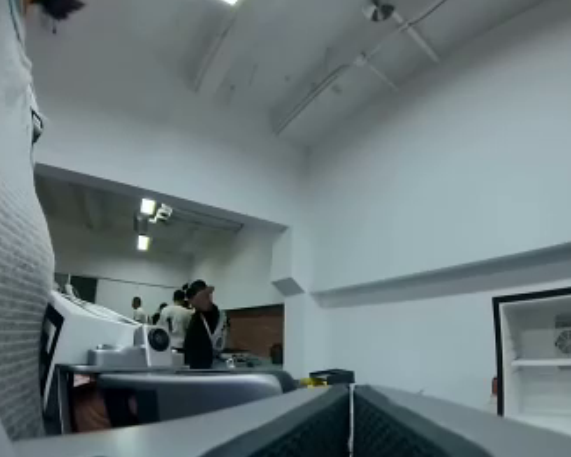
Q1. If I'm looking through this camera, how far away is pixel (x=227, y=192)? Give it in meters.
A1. 2.526 m

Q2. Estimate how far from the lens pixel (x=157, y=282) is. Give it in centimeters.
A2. 575.7 cm

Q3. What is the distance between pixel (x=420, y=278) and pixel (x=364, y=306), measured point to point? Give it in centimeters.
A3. 58.8 cm

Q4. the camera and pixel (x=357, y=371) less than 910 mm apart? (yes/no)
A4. No

